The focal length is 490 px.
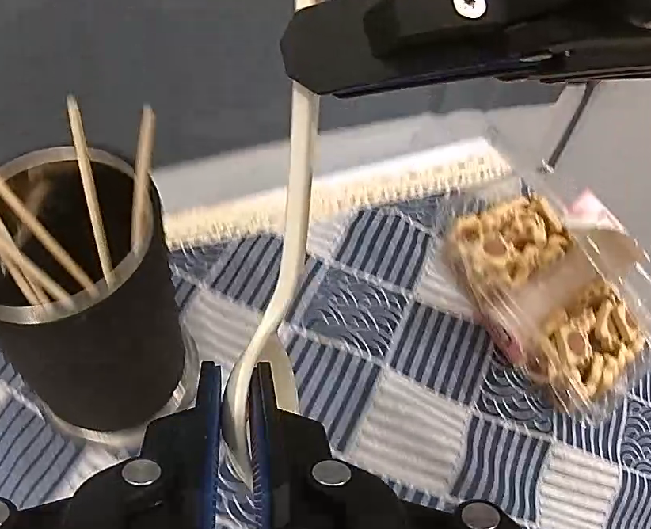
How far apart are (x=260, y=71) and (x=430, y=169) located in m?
0.204

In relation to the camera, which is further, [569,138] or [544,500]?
[569,138]

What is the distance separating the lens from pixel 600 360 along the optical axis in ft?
1.081

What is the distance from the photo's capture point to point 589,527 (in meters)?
0.296

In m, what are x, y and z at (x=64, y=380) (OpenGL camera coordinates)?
(-0.118, -0.055, -0.196)

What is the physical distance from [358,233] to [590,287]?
21.6 centimetres

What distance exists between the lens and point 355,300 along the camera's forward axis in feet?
1.249

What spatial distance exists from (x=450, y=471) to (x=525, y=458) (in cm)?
6.5

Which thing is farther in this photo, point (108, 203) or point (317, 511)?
point (108, 203)

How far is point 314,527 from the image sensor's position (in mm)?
74

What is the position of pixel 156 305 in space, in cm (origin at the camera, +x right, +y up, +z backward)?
(-7.8, -1.9, -21.6)

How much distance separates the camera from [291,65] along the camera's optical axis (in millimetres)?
92

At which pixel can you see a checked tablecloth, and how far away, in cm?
(509, 439), 33.1 cm

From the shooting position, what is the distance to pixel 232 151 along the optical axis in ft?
1.436

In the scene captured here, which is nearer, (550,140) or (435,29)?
(435,29)

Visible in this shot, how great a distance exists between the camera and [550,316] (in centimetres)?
36.4

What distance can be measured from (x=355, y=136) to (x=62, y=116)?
0.936ft

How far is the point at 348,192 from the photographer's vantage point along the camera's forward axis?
0.448 metres
